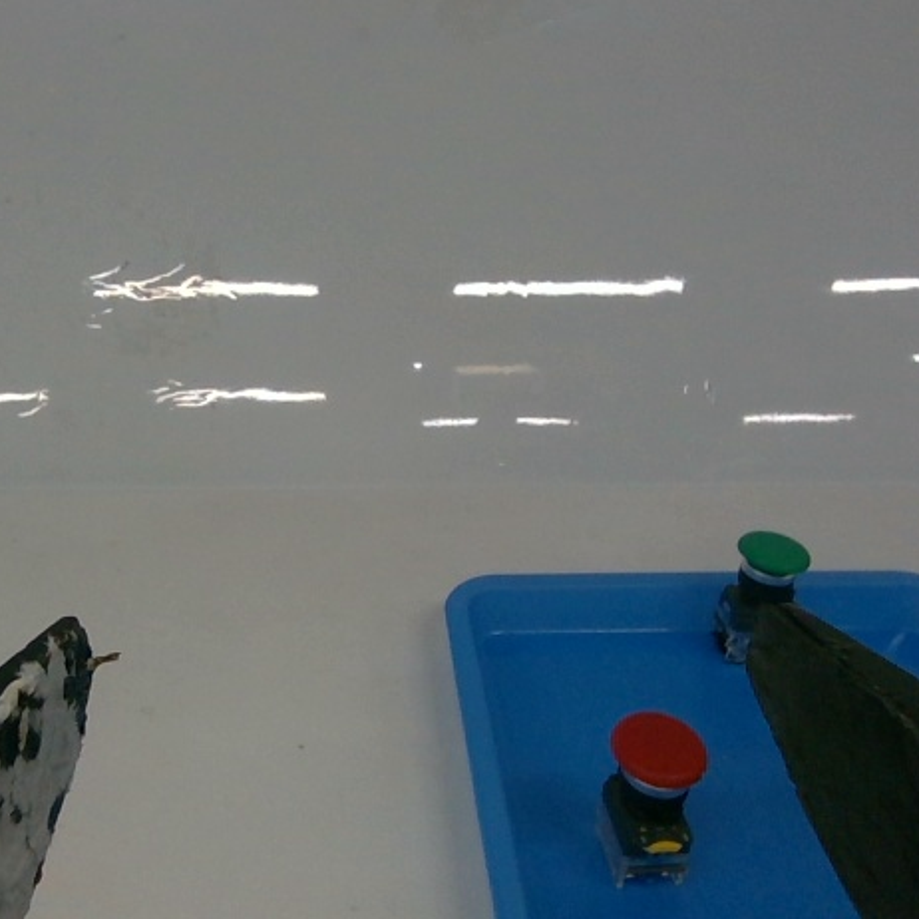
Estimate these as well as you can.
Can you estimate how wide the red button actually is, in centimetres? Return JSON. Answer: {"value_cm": 3.7}
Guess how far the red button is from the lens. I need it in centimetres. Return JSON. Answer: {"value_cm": 32.7}
